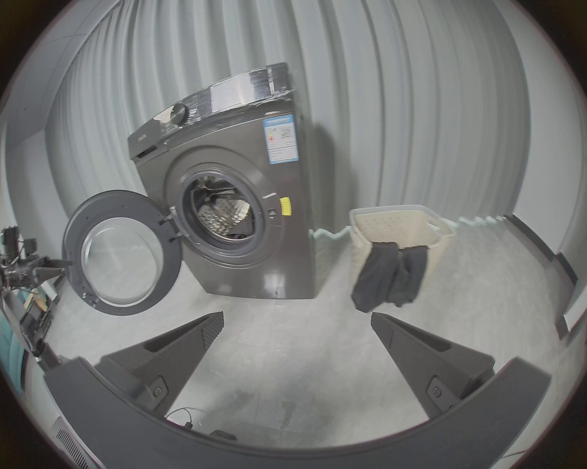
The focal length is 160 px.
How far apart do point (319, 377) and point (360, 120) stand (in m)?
1.198

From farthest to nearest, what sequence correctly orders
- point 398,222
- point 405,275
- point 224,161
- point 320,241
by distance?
1. point 320,241
2. point 398,222
3. point 405,275
4. point 224,161

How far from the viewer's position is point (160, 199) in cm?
46.6

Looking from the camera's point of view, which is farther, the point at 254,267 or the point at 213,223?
the point at 213,223

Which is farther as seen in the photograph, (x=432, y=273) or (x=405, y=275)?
(x=432, y=273)

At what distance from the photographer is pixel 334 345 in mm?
520

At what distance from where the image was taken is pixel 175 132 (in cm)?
32.4

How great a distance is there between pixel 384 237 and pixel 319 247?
0.434 metres

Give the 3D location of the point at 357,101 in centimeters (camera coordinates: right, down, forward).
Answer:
(34.3, -72.0, 66.8)

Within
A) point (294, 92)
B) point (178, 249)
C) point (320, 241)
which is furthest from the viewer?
point (320, 241)

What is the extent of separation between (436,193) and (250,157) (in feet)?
3.995

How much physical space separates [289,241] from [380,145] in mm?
743

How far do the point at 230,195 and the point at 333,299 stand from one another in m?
0.716

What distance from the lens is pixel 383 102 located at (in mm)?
656

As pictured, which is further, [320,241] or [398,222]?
[320,241]

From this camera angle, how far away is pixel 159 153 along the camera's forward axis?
36.6cm

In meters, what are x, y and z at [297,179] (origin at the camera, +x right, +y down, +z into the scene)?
(0.008, -0.139, 0.396)

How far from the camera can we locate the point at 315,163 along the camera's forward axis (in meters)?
0.890

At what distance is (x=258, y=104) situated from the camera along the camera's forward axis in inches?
11.40

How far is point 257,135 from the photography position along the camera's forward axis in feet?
1.105

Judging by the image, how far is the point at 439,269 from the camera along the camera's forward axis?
2.286 ft

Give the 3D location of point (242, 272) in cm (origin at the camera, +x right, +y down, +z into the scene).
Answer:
(-21.5, 15.8, 62.8)

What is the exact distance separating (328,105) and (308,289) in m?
0.901
